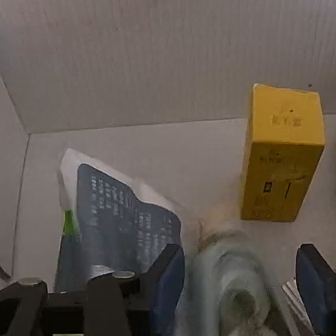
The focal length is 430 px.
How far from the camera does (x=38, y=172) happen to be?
0.252m

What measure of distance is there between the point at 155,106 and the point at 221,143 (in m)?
0.045

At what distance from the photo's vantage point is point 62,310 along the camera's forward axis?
0.306ft

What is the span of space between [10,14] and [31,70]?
3.7cm

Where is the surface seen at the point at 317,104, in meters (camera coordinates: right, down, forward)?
(0.064, -0.027, 0.174)

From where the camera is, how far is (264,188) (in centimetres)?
19.4

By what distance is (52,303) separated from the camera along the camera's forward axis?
0.095 m

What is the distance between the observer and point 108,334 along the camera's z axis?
0.258ft

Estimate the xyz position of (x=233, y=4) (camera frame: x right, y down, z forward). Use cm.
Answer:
(3.0, -8.1, 19.9)

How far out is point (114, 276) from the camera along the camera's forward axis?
0.357ft

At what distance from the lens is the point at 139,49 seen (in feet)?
0.722

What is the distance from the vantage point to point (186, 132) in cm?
26.0

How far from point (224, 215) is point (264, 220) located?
0.069 ft

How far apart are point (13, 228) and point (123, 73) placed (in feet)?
0.344

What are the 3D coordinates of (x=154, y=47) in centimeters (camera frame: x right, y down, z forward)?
(-0.8, -6.3, 21.9)

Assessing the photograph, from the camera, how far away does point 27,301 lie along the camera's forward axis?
0.090 m

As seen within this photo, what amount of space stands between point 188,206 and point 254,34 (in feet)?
0.322
